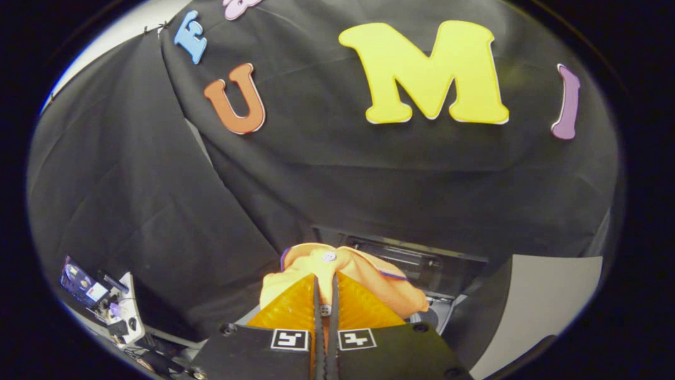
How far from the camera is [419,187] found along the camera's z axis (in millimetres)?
602

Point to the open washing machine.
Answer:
(423,267)

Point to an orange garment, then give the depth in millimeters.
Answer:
(354, 273), 138 millimeters

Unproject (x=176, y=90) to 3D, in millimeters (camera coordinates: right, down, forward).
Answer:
(-829, -612, 659)

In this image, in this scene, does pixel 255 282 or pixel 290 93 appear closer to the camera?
pixel 290 93

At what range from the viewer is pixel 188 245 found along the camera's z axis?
2.753 feet

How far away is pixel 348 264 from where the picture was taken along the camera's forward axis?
144 mm

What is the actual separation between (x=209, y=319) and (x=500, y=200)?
188.7 centimetres

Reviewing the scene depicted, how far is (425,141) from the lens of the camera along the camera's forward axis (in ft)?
1.58

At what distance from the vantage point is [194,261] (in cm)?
88.0

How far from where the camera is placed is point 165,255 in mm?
736

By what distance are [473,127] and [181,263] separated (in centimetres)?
144.7

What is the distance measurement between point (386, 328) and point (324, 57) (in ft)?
1.91

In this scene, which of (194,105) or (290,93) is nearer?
(290,93)

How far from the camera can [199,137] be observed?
818 millimetres

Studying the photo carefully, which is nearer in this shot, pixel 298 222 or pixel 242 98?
pixel 242 98

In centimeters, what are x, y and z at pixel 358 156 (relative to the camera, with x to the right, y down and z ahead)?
(6.6, -11.9, 60.9)

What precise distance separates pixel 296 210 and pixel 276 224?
0.787ft

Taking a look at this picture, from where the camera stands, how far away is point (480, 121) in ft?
1.18
